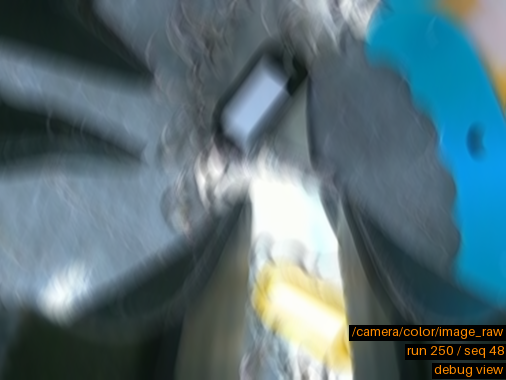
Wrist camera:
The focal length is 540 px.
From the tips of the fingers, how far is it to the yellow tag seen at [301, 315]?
Approximately 0.076 metres

